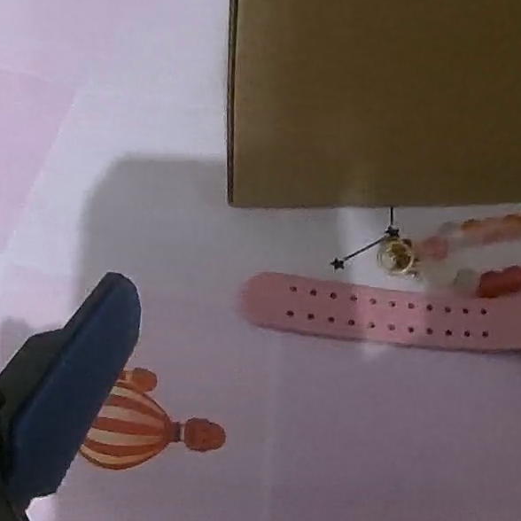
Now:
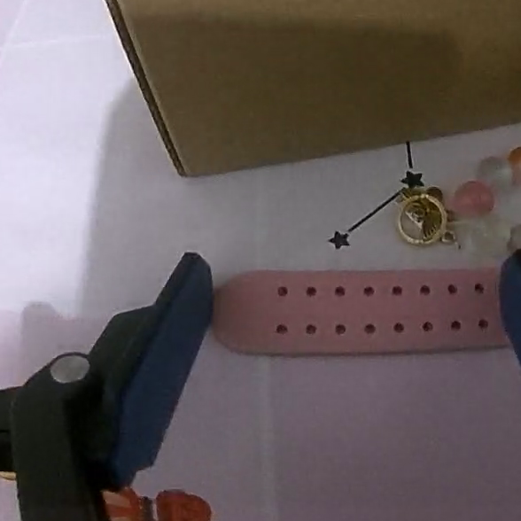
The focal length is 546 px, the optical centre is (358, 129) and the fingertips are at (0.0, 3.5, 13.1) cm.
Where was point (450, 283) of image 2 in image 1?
[410, 302]
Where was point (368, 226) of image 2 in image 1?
[358, 257]
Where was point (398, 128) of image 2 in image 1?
[391, 197]
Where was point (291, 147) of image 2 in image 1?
[316, 198]
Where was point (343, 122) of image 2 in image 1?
[352, 185]
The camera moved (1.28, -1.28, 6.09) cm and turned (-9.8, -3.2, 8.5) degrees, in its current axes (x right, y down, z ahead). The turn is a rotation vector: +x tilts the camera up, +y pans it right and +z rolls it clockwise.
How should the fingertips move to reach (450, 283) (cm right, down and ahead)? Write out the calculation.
Same point in image 1: (410, 302)
Lens distortion: small
With the camera's turn undone = (410, 302) rotated by (9.8, 3.2, -8.5) degrees = (456, 193)
Disparity in y = 193 - 283 = -90 px
Pixels from centre = 193 - 129 = 64 px
Depth = (focal length * move down - pixels from centre * move ahead) / disparity = (546 * (-1.28) - 64 * 6.09) / (-90) = (-698.88 - 389.76) / (-90) = -1088.64 / (-90) = 12.1 cm
Right of the camera: about 2.1 cm
Down from the camera: about 3.6 cm
From the fingertips = (right, down, depth) - fingertips = (2.1, 3.6, 12.1) - (0.0, 3.5, 13.1) = (2.1, 0.1, -1.0) cm
Would closing now pinch that exact spot? maybe
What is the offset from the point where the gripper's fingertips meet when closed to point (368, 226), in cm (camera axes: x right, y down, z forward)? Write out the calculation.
Same point in image 1: (358, 257)
Lens distortion: small
With the camera's turn undone = (358, 257) rotated by (9.8, 3.2, -8.5) degrees = (400, 158)
Disparity in y = 158 - 226 = -68 px
Pixels from centre = 158 - 129 = 29 px
Depth = (focal length * move down - pixels from centre * move ahead) / disparity = (546 * (-1.28) - 29 * 6.09) / (-68) = (-698.88 - 176.61) / (-68) = -875.49 / (-68) = 12.9 cm
Right of the camera = (x - centre x) * depth / focal length = (368 - 358) * 12.9 / 546 = 0.2 cm
Down from the camera = (y - centre y) * depth / focal length = (226 - 129) * 12.9 / 546 = 2.3 cm
From the fingertips = (right, down, depth) - fingertips = (0.2, 2.3, 12.9) - (0.0, 3.5, 13.1) = (0.2, -1.2, -0.2) cm
Would closing now pinch that exact spot? maybe
